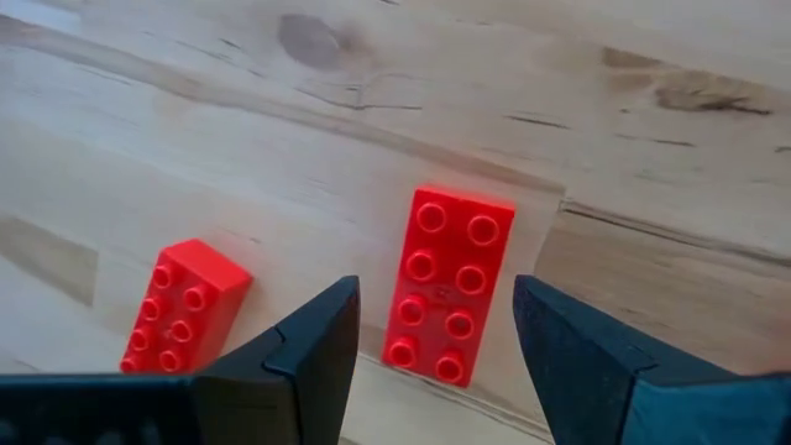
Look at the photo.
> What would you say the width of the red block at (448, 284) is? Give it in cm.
around 3.0 centimetres
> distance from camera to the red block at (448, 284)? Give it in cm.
around 12.9 centimetres
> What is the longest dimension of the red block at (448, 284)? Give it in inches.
around 2.5 inches
